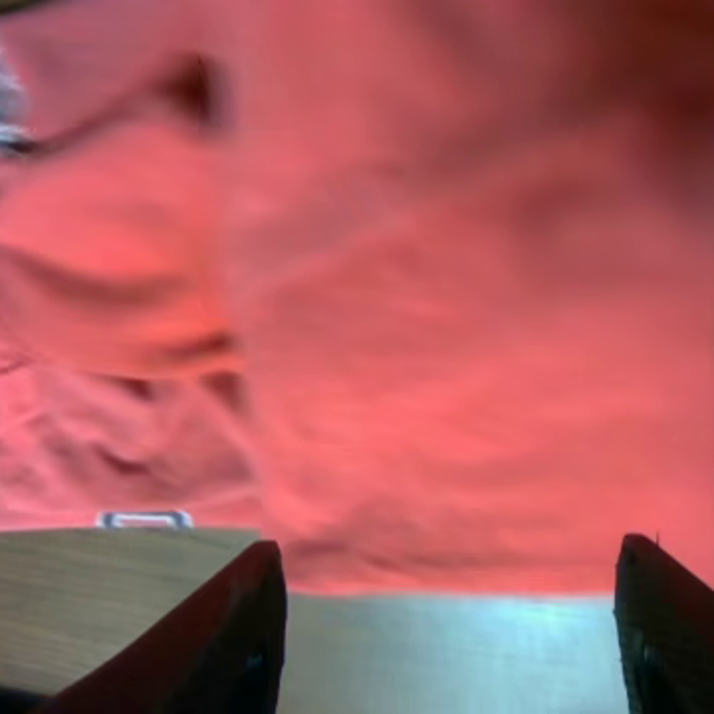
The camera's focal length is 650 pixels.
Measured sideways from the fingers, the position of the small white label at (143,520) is twelve centimetres to the left.
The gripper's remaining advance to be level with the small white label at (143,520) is thirteen centimetres.
